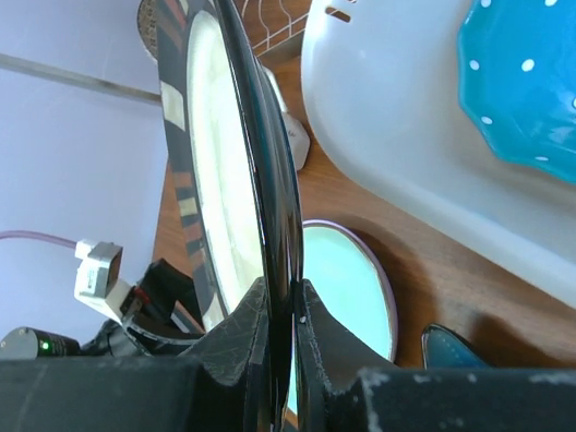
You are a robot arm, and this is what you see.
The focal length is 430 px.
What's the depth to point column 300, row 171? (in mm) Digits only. 496
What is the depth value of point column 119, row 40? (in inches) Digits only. 27.6
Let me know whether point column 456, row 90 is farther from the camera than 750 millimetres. No
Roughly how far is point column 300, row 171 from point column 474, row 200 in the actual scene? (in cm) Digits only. 27.5
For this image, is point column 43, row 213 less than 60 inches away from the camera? Yes
